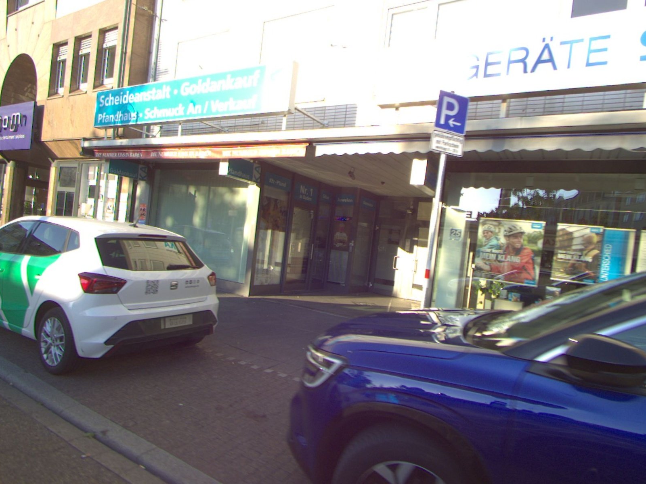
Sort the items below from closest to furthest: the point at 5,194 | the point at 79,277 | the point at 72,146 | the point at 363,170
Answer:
the point at 79,277 → the point at 363,170 → the point at 72,146 → the point at 5,194

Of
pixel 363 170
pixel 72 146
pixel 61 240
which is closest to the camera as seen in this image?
pixel 61 240

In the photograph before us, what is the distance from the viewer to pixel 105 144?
9531mm

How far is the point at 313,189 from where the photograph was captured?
35.3ft

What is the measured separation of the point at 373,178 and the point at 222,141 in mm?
3565

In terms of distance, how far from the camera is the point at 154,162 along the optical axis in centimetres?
1082

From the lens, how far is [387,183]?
975 cm

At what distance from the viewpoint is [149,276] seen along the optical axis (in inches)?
156

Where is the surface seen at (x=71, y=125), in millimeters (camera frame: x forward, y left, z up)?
(12382, 7668, 3418)

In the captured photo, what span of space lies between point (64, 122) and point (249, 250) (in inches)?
326

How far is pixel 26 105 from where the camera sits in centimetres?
1603

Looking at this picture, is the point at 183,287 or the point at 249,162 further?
the point at 249,162

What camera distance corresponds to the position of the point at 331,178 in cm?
1013

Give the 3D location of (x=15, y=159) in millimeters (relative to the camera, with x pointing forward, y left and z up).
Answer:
(15928, 12071, 3128)

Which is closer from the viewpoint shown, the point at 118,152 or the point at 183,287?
the point at 183,287

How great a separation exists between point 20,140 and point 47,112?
1.43 metres

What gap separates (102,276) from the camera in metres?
3.68

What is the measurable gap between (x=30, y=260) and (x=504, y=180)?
7288mm

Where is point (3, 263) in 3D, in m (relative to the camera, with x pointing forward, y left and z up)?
(4.32, 3.43, -0.23)

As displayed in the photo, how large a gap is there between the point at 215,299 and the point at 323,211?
23.8 feet

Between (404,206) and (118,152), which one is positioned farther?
(404,206)

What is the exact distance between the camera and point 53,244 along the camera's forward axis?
4.01m

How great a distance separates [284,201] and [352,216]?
7.61 ft
